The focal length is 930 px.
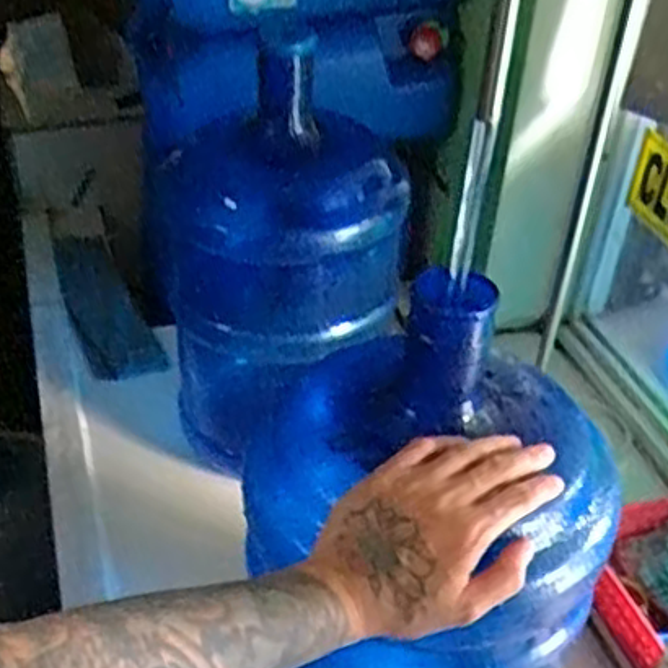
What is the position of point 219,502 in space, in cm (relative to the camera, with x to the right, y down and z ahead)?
(-13.1, 19.3, 104.6)

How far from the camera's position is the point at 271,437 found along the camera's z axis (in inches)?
39.39

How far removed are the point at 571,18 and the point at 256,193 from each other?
1.423 feet

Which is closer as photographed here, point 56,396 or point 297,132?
point 297,132

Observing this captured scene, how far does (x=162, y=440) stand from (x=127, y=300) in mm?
300

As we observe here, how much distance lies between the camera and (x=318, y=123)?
924 millimetres

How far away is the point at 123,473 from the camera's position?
1.07m

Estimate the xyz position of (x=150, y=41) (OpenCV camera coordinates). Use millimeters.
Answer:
(-232, -364, 1207)

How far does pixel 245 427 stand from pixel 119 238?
526mm

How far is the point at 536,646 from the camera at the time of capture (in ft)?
1.98

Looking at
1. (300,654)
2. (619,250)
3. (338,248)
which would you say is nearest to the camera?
(300,654)

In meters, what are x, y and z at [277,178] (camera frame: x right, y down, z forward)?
(-0.058, -0.155, 0.965)

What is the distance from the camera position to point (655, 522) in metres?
1.02

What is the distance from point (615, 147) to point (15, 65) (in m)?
0.95

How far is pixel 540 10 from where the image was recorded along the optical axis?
3.665 ft

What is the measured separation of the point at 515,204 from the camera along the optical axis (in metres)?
1.24

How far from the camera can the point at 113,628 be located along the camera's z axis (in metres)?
0.36

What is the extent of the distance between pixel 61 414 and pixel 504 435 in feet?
2.28

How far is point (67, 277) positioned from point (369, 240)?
64.2 cm

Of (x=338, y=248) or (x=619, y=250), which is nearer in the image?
(x=338, y=248)

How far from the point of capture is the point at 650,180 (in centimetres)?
117.3

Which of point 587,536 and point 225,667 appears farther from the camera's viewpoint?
point 587,536

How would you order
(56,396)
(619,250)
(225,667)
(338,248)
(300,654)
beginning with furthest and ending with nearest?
(619,250), (56,396), (338,248), (300,654), (225,667)
